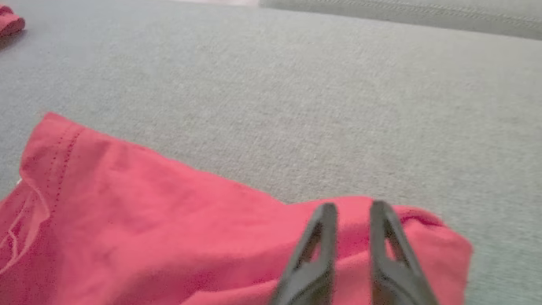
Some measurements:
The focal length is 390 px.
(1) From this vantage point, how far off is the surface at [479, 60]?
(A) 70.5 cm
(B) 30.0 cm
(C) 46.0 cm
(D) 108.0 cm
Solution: (B) 30.0 cm
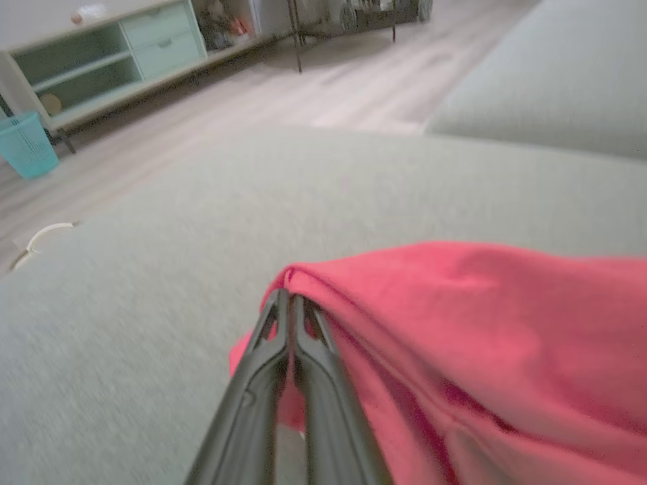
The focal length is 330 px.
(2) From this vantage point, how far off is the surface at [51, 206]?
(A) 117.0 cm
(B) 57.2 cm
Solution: (A) 117.0 cm
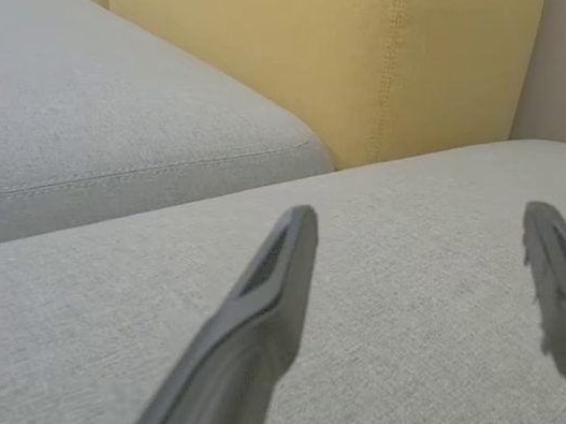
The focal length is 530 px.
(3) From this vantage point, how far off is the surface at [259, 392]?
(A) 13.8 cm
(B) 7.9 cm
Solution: (B) 7.9 cm
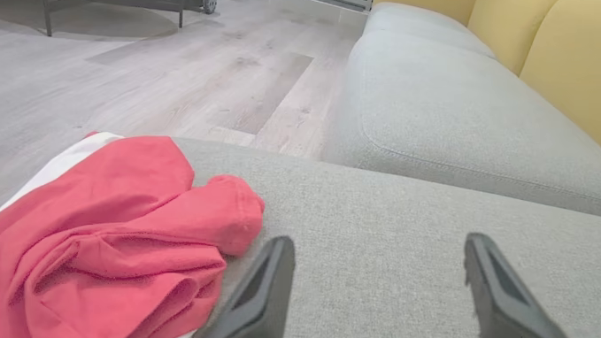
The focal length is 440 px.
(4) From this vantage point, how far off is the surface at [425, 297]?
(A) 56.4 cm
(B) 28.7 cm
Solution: (B) 28.7 cm
